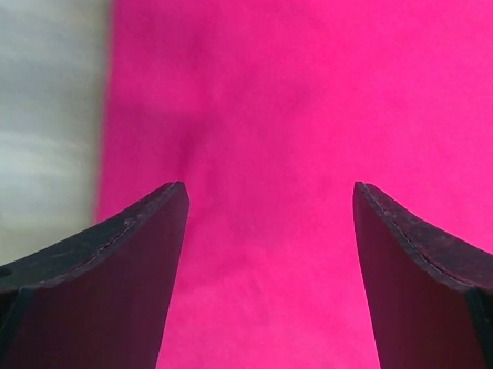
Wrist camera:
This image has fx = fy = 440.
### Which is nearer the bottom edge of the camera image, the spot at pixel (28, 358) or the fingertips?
the spot at pixel (28, 358)

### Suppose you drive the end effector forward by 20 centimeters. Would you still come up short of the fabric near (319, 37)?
no

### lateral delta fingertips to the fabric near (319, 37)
right by 23 millimeters

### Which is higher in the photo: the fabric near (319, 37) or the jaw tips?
the fabric near (319, 37)

